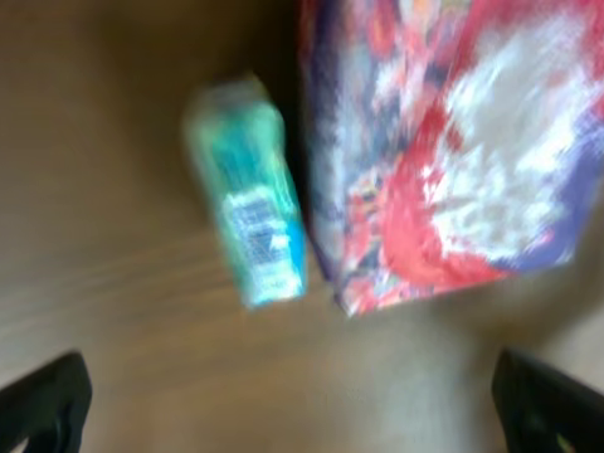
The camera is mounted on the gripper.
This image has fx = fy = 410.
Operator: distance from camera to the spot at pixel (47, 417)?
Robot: 78 mm.
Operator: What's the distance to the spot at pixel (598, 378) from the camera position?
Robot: 340 mm.
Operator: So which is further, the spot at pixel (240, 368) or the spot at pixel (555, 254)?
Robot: The spot at pixel (240, 368).
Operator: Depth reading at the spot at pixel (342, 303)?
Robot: 156 mm.
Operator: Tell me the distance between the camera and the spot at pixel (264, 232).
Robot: 138 mm.
